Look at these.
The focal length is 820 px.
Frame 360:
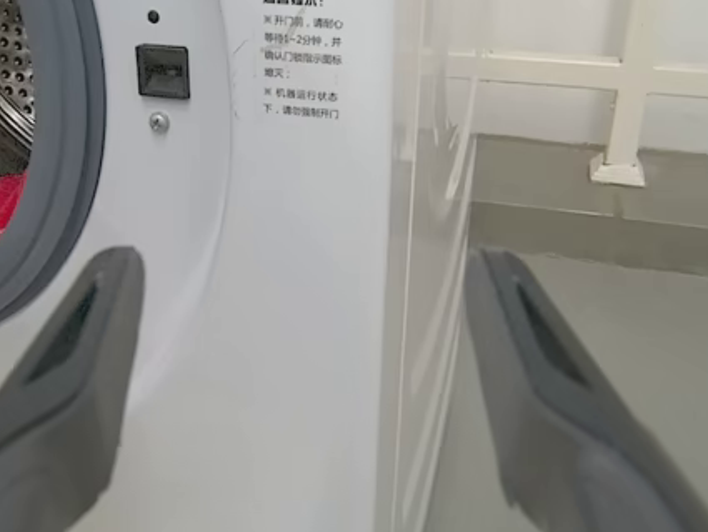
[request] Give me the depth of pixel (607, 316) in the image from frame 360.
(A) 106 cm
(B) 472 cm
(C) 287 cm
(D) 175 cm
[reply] A
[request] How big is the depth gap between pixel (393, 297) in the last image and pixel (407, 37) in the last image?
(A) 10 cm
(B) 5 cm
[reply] B
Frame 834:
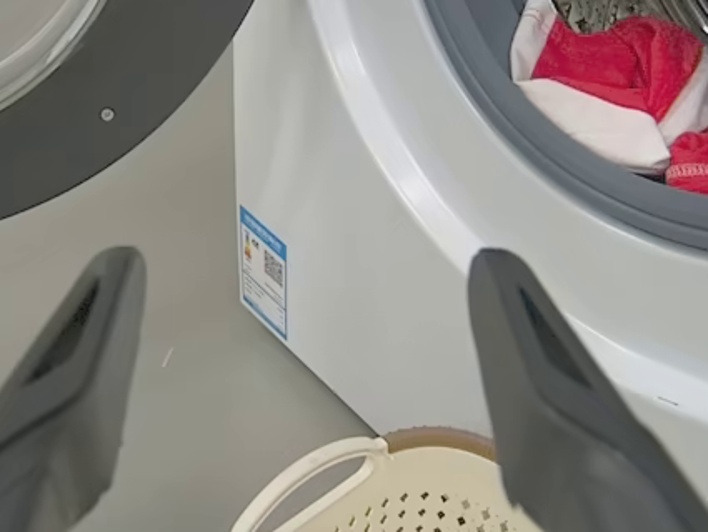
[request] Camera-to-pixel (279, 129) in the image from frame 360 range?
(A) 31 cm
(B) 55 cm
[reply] A
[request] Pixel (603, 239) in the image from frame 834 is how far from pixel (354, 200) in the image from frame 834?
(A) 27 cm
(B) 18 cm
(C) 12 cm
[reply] B
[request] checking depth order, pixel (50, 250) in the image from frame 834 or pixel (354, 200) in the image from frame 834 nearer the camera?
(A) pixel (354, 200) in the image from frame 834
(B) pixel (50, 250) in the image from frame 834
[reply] A
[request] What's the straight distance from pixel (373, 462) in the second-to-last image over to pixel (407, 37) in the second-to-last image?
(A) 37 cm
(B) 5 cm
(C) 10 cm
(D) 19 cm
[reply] D
